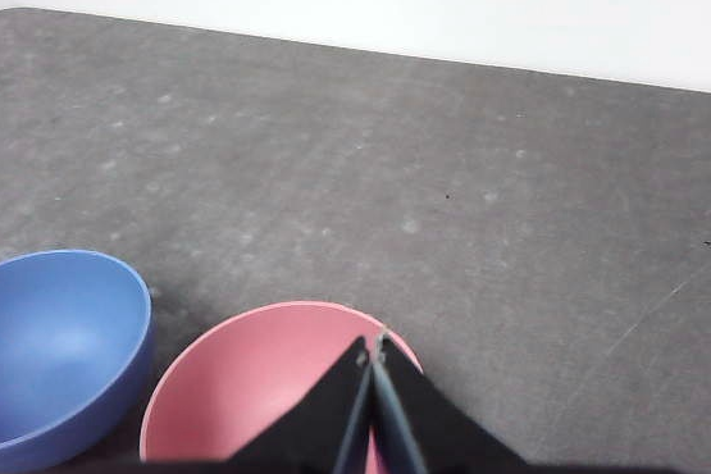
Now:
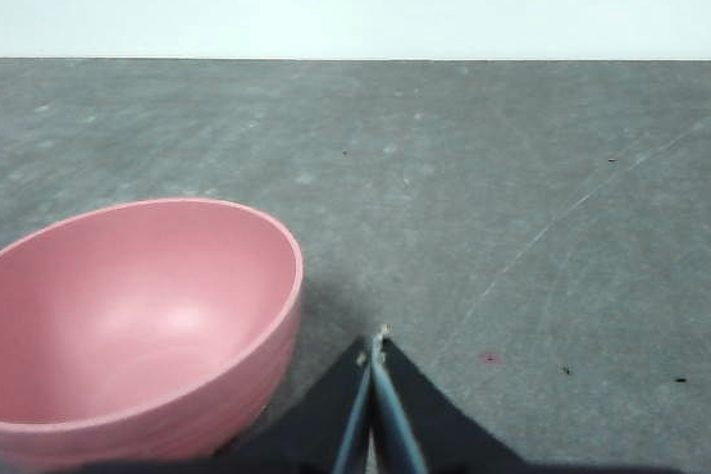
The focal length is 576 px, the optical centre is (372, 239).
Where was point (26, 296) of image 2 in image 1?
[203, 381]
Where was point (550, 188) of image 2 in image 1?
[643, 273]
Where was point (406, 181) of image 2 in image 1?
[506, 242]
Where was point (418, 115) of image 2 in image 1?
[519, 153]
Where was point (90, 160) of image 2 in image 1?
[216, 176]
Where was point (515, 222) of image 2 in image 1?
[606, 311]
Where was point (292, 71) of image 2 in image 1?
[396, 71]
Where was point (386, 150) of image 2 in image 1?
[487, 198]
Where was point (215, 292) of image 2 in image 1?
hidden
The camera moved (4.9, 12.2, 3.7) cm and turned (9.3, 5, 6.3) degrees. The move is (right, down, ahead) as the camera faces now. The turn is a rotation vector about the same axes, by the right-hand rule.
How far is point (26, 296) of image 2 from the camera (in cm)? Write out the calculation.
Same point in image 1: (203, 381)
Lens distortion: small
Corrected for the turn = (203, 381) rotated by (-9.3, -5, -6.3) degrees = (159, 514)
Shift in y = 514 - 296 = 218 px
Pixels from centre = 514 - 239 = 275 px
Depth = (focal length · move down - pixels from centre · move ahead) / shift = (576 · 12.2 - 275 · 3.7) / 218 = (7027.2 - 1017.5) / 218 = 6009.7 / 218 = 27.6 cm
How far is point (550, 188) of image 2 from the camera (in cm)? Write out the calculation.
Same point in image 1: (643, 273)
Lens distortion: small
Corrected for the turn = (643, 273) rotated by (-9.3, -5, -6.3) degrees = (595, 338)
Shift in y = 338 - 188 = 150 px
Pixels from centre = 338 - 239 = 99 px
Depth = (focal length · move down - pixels from centre · move ahead) / shift = (576 · 12.2 - 99 · 3.7) / 150 = (7027.2 - 366.3) / 150 = 6660.9 / 150 = 44.4 cm
